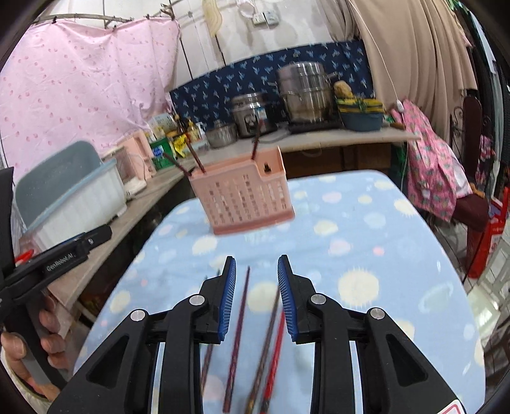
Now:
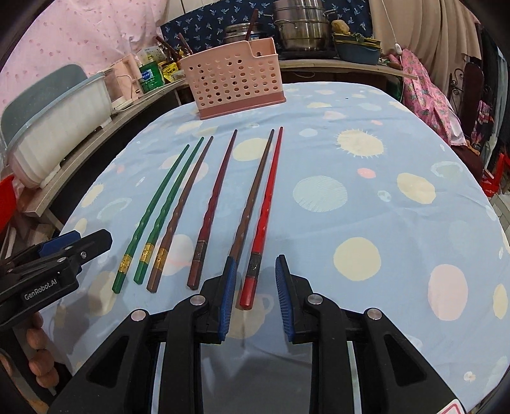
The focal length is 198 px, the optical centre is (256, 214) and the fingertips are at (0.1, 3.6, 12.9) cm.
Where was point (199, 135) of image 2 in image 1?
[215, 265]
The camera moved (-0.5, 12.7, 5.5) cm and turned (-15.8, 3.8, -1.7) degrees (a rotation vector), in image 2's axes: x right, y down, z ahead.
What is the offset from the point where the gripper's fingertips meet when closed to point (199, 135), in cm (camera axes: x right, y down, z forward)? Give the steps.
In image 1: (215, 265)
Lens distortion: too large to triangulate
Depth by eye ~ 31.0 cm
Right of the camera ~ -9.8 cm
Down from the camera ~ -13.4 cm
Offset = (right, down, depth) - fingertips = (-9.8, -13.4, 31.0) - (0.1, 3.6, 12.9) = (-9.9, -17.0, 18.1) cm
Would closing now pinch that exact spot? no
